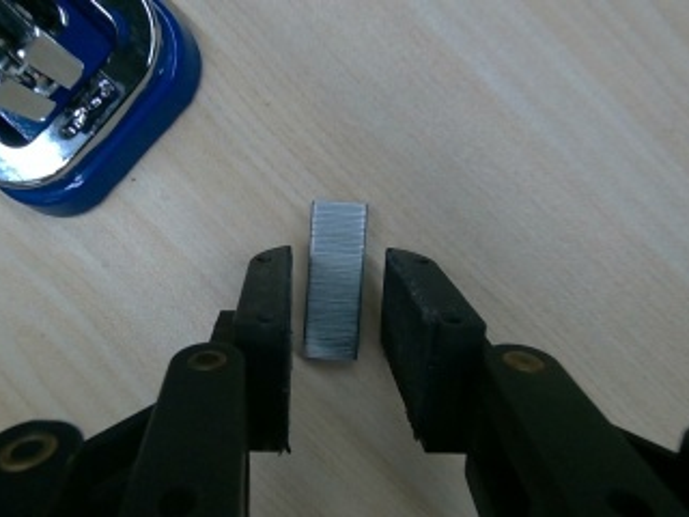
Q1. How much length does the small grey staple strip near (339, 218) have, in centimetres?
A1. 3.9cm

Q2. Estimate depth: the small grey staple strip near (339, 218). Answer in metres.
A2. 0.114m

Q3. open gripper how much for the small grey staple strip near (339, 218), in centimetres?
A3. 1.3cm

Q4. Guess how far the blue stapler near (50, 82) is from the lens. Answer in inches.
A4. 3.9in

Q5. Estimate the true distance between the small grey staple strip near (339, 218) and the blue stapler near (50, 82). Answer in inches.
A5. 2.8in

